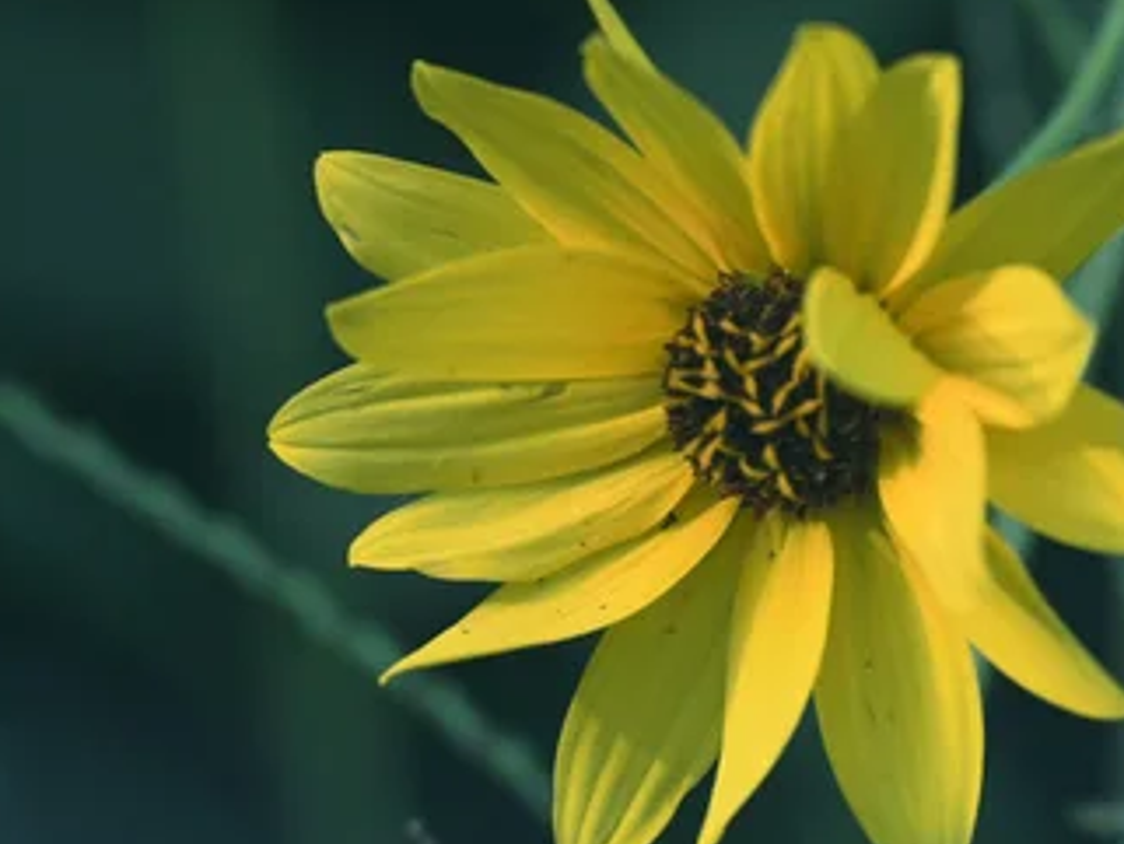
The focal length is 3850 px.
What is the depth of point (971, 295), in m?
0.253
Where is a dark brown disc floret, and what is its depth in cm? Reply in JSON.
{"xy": [765, 404], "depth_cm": 27.3}
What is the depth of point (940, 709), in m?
0.257
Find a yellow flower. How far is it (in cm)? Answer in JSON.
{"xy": [740, 422], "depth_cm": 27.4}
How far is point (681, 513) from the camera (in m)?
0.279
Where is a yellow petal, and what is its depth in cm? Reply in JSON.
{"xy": [460, 429], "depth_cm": 27.2}
